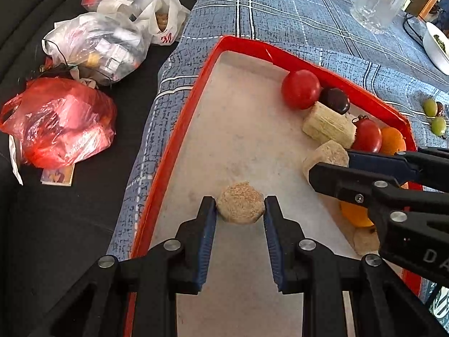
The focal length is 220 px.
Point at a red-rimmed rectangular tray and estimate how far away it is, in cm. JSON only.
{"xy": [252, 61], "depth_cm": 16.7}
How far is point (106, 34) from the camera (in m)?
0.443
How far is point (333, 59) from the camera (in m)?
0.206
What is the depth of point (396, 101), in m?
0.226
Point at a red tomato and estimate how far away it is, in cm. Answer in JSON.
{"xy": [300, 87], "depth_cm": 15.4}
